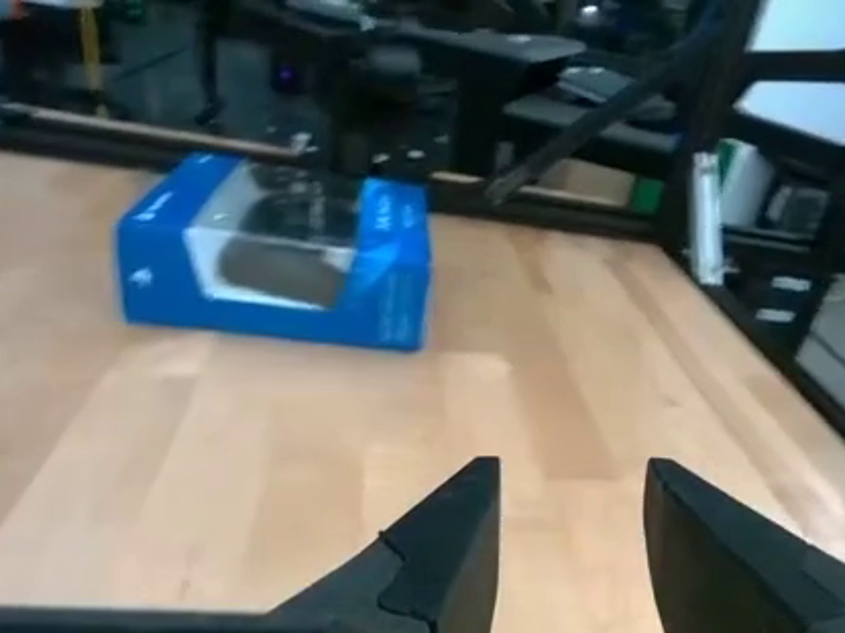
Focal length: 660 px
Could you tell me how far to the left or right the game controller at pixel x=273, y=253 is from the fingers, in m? Left: 0.157 m.
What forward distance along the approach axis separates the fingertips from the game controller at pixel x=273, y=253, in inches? Approx. 12.0 in.
